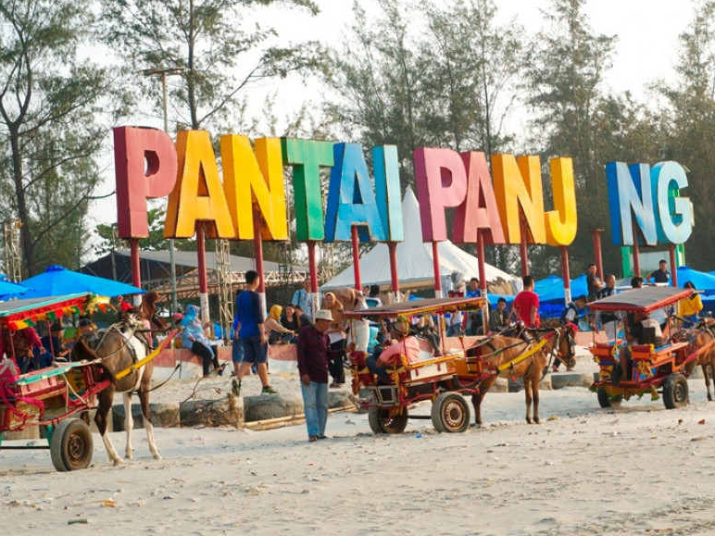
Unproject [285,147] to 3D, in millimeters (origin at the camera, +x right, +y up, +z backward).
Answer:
(-1638, 2749, -28481)

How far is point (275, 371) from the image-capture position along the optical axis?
22.9 meters

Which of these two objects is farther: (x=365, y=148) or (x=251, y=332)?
(x=365, y=148)

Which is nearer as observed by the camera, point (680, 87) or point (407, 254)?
point (407, 254)

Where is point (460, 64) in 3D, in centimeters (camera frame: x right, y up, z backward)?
(469, 925, -5651)

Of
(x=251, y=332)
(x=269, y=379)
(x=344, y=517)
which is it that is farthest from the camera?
(x=269, y=379)

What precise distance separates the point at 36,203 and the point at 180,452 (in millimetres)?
42887

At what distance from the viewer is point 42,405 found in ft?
39.7

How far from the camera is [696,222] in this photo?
192 feet

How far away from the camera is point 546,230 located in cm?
3460

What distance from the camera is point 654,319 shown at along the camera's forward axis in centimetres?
1789

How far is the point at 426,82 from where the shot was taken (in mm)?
56666

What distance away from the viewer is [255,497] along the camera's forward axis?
32.4ft

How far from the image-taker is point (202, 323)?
1050 inches

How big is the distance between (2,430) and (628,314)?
927 centimetres

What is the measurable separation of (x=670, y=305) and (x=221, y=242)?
76.7 ft

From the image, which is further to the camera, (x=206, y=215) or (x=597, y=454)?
(x=206, y=215)

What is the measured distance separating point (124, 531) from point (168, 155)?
59.0 feet

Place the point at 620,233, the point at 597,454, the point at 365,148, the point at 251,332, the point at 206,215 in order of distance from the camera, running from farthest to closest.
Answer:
the point at 365,148 > the point at 620,233 > the point at 206,215 > the point at 251,332 > the point at 597,454

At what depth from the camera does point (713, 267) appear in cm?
5879

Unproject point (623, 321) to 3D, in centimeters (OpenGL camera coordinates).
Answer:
(385, -78, -1797)

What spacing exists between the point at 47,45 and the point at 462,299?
32663mm

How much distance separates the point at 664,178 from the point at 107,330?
27.3m
